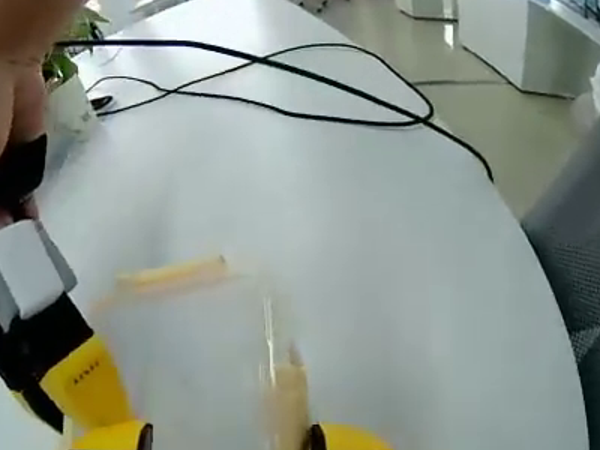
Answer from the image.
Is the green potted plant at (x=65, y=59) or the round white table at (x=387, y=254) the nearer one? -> The round white table, I think.
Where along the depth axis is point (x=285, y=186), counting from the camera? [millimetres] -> Close to 276 millimetres.
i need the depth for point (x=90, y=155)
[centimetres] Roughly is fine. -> 39 centimetres, roughly.
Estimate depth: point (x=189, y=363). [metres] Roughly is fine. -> 0.19 metres from the camera.
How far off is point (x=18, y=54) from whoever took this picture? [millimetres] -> Maybe 83 millimetres.
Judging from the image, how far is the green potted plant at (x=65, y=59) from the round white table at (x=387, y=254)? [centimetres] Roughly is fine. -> It's about 57 centimetres.
